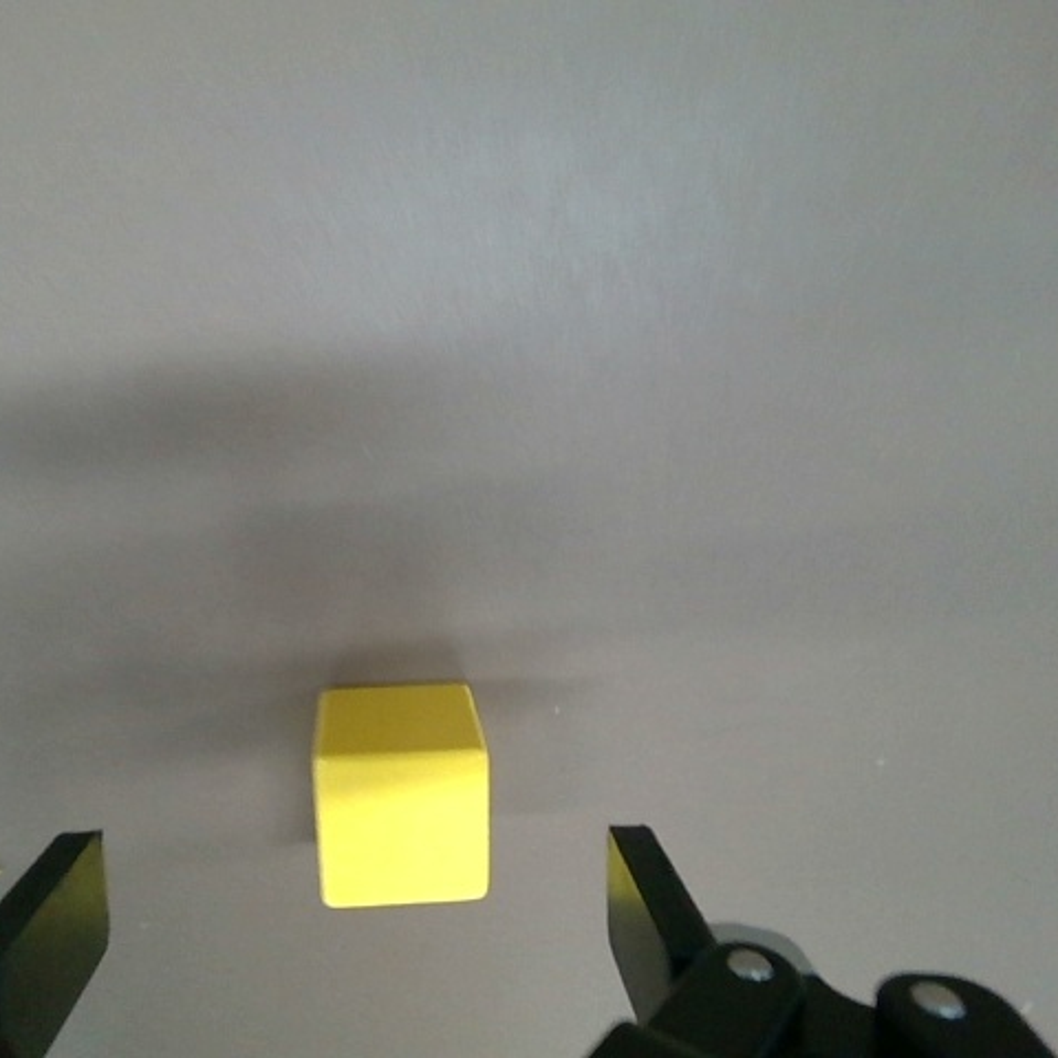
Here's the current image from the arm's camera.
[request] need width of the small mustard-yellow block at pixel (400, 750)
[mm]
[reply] 49
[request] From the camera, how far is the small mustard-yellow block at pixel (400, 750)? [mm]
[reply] 244
